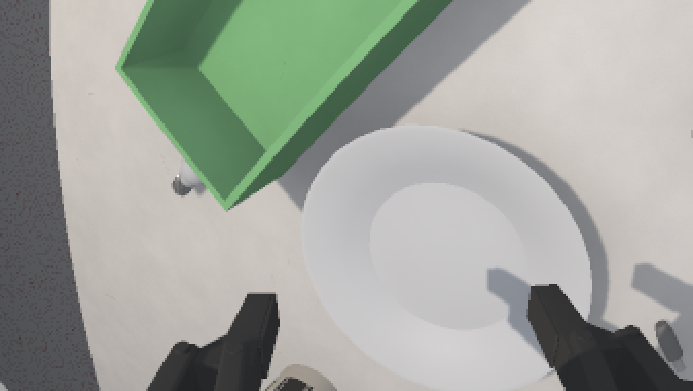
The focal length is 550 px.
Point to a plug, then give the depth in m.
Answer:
(669, 344), 0.236 m

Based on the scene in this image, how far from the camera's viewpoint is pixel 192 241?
0.405m

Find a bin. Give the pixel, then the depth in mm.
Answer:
[288,1], 276 mm

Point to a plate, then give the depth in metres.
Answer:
(441, 256), 0.292 metres

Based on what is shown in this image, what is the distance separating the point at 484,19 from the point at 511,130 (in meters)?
0.054

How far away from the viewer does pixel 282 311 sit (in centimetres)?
38.4

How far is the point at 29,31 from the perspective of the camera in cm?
186.8

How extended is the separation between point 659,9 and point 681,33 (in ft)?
0.046

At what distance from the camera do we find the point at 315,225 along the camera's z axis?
0.309 m

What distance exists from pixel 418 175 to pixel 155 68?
0.545 ft

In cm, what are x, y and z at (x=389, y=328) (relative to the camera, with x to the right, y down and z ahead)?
(2.6, 8.0, 32.3)

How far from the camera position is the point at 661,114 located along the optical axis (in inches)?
8.19

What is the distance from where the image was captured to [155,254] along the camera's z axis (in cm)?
43.9

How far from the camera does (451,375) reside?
30.6cm

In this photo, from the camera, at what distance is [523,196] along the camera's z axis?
24.3 cm

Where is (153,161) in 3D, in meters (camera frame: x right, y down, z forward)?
(-0.145, -0.025, 0.391)
